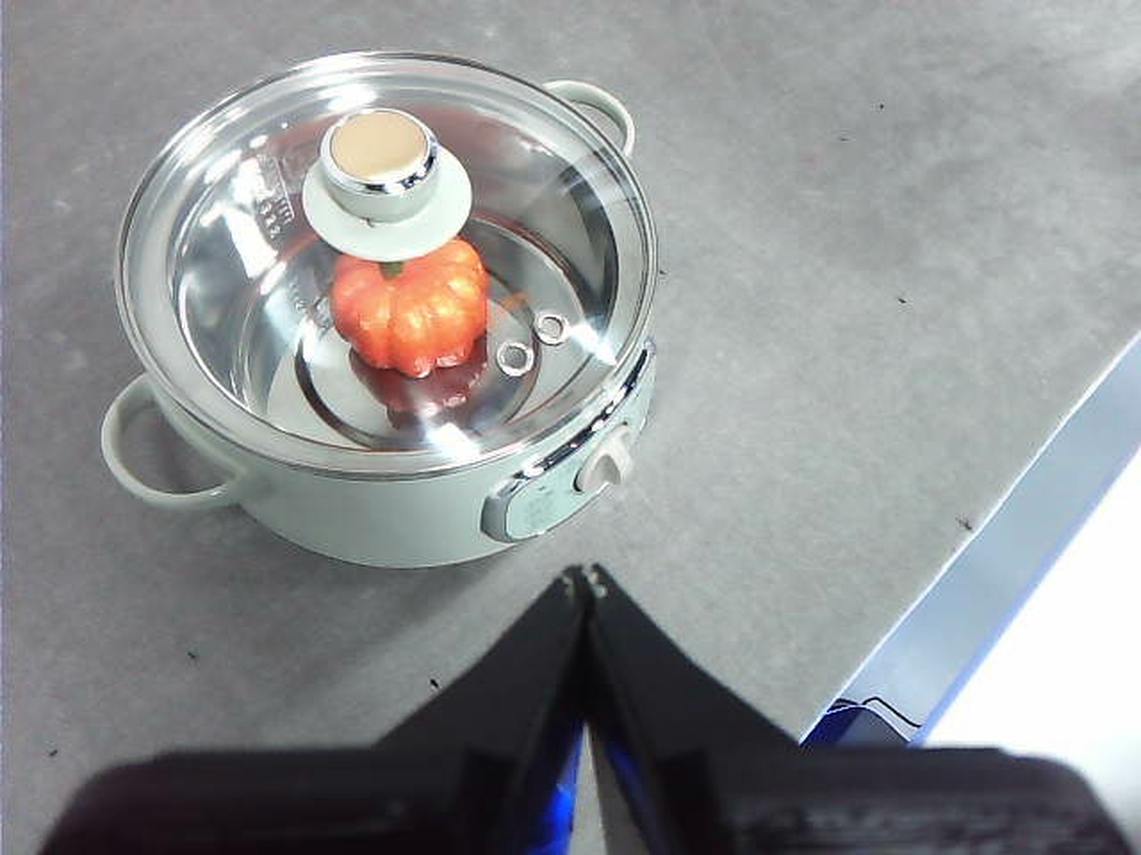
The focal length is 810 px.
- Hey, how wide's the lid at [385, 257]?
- 9.5 inches
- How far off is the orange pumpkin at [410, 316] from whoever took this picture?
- 16.0 inches
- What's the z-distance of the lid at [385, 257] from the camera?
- 13.3 inches
